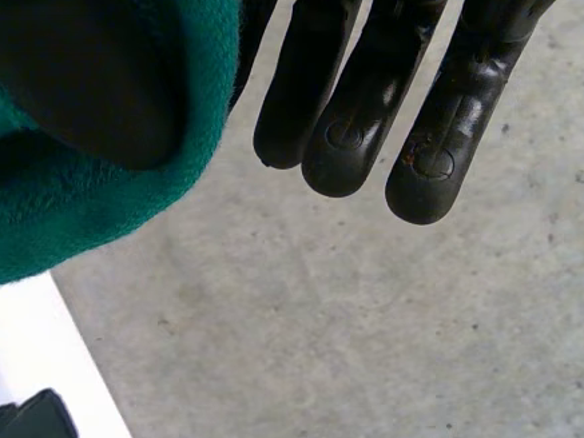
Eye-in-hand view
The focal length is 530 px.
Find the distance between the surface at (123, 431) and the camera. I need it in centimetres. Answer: 67.4 cm
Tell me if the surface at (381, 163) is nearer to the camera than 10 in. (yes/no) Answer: No
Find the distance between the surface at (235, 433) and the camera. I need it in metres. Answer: 0.690 m
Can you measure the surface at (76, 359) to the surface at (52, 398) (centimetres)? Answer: 22.6 cm
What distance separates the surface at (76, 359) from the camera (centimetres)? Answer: 63.9 cm
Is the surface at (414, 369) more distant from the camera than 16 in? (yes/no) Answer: Yes
